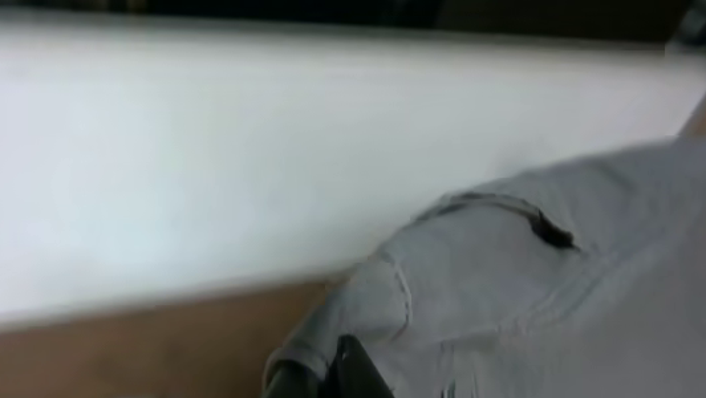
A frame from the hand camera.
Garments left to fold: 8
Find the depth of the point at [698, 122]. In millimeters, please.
876
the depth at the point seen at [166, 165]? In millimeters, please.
521
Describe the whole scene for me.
A piece of grey fabric with visible seams and a small dark piece on it fills the lower right. Behind it is a broad, bright white surface, with a brown area at the lower left and a dark strip along the top. Dark tips, probably the gripper's, show at the bottom edge.
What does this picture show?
It shows a close, blurry view of a grey, seamed piece of fabric in front of a bright white surface.
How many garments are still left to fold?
There are 8 garments left to fold.
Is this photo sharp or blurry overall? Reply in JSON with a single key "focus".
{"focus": "blurry"}
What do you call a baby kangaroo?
A joey
